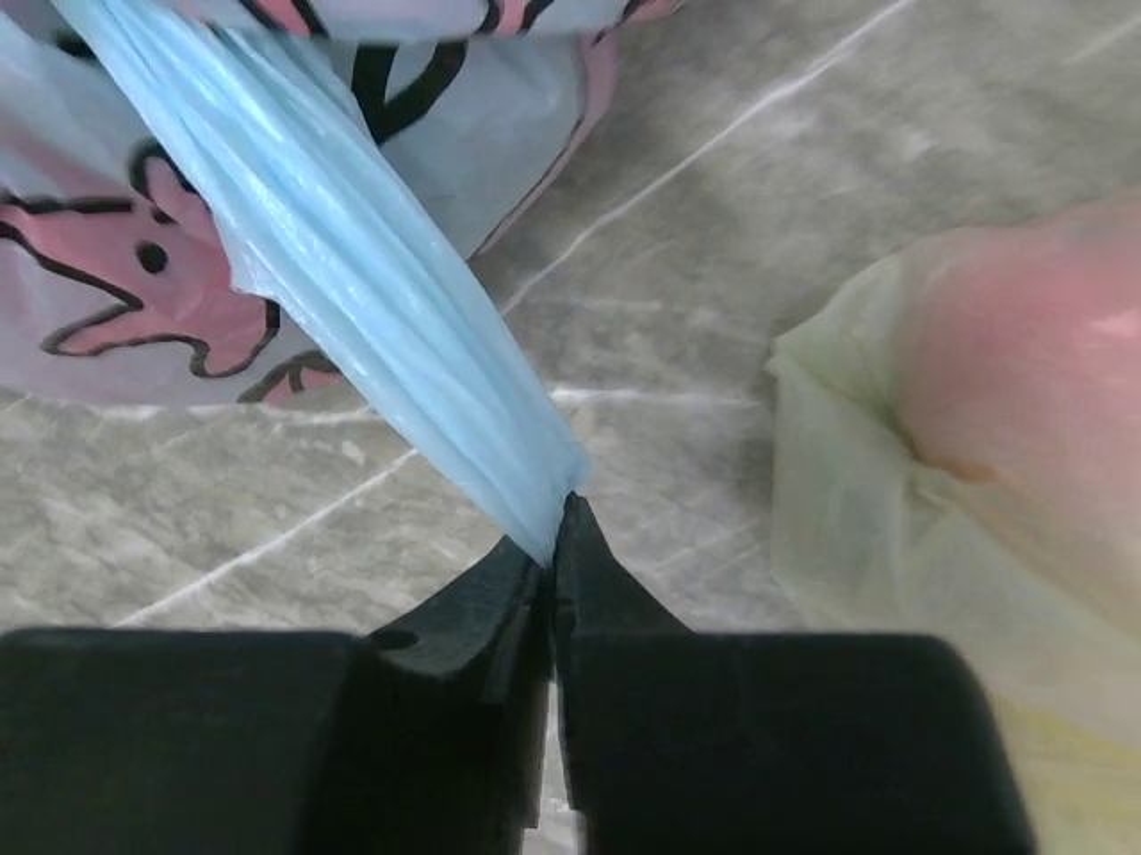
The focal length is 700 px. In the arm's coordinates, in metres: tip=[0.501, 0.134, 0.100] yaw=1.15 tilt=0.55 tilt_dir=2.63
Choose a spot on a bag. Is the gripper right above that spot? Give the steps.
Bag: at (125, 268)
Where the gripper would land: (556, 400)
Offset right in the picture ~ -0.064 m
Offset up in the picture ~ 0.055 m
Picture right, in the arm's axes = (cos(yaw), sin(yaw)) = (cos(1.15), sin(1.15)) = (0.408, 0.913)
Picture up, in the arm's axes = (-sin(yaw), cos(yaw)) = (-0.913, 0.408)
Move = offset right * picture right + offset up * picture up = -0.064 * (0.408, 0.913) + 0.055 * (-0.913, 0.408) = (-0.076, -0.036) m
New position = tip + move = (0.501, 0.134) + (-0.076, -0.036) = (0.425, 0.098) m
Distance to move = sqrt((-0.076)**2 + (-0.036)**2) = 0.084 m
Lined up (within 0.02 m)? 0.084 >= 0.02, so no
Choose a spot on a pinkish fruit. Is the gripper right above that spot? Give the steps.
Pinkish fruit: at (1017, 339)
Where the gripper would land: (556, 400)
Offset right in the picture ~ 0.106 m
Offset up in the picture ~ 0.032 m
Picture right, in the arm's axes = (cos(yaw), sin(yaw)) = (cos(1.15), sin(1.15)) = (0.408, 0.913)
Picture up, in the arm's axes = (-sin(yaw), cos(yaw)) = (-0.913, 0.408)
Move = offset right * picture right + offset up * picture up = 0.106 * (0.408, 0.913) + 0.032 * (-0.913, 0.408) = (0.014, 0.110) m
New position = tip + move = (0.501, 0.134) + (0.014, 0.110) = (0.515, 0.244) m
Distance to move = sqrt(0.014**2 + 0.110**2) = 0.111 m
Lined up (within 0.02 m)? 0.111 >= 0.02, so no
